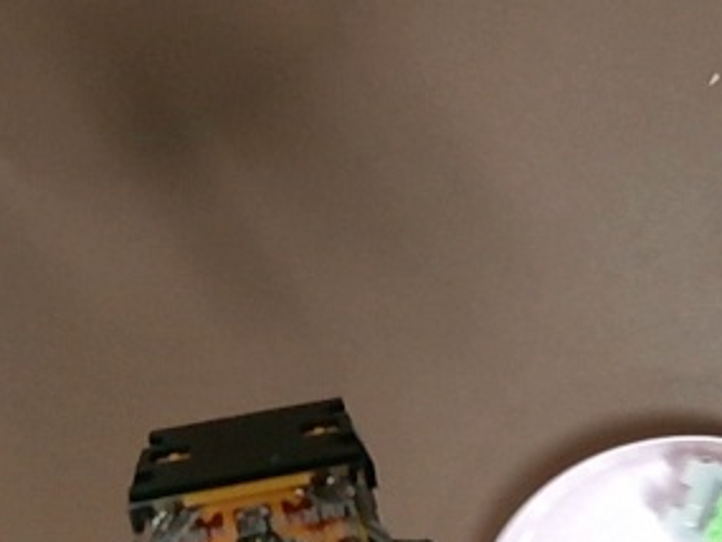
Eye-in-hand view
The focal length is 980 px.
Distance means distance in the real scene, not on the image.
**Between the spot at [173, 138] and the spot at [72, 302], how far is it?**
Roughly 92mm.

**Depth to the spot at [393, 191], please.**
Roughly 432mm.

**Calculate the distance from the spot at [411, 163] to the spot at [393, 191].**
Roughly 14mm.

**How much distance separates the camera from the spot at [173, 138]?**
Roughly 445mm.

